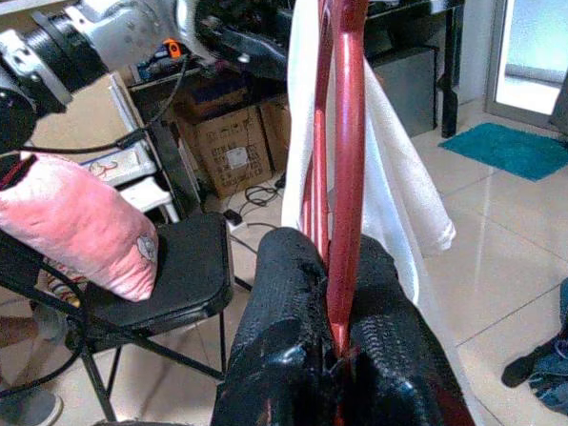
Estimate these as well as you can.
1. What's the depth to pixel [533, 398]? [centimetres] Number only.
87.1
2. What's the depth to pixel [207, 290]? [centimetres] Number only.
87.4
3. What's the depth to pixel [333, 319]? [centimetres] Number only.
6.2
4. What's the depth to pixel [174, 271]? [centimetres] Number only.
94.6
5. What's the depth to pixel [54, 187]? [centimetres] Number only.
79.6
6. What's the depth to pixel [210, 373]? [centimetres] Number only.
91.9
